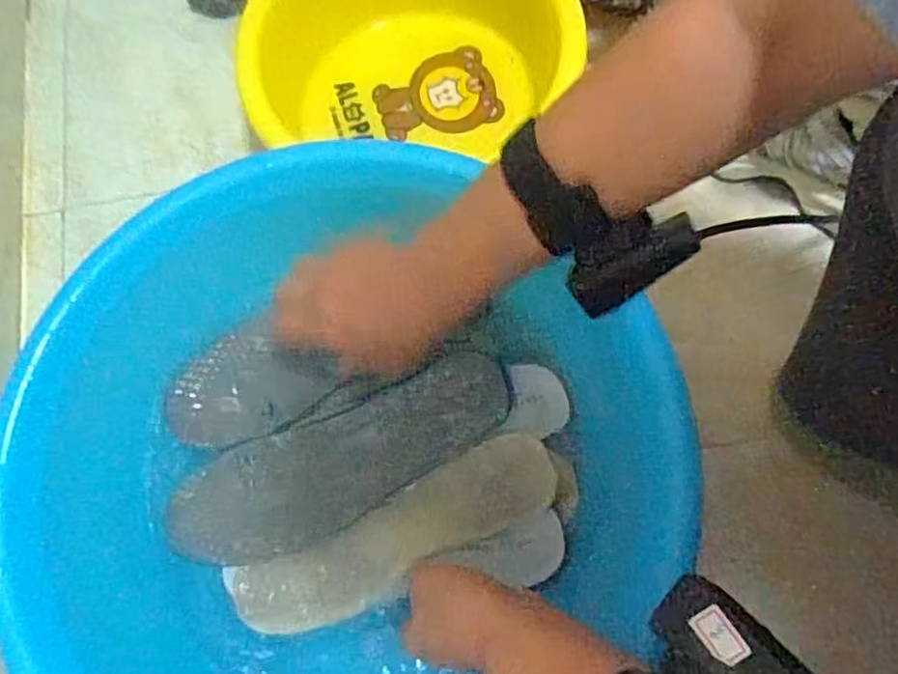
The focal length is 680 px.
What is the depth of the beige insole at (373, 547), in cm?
49.3
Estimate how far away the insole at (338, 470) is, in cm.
50.4
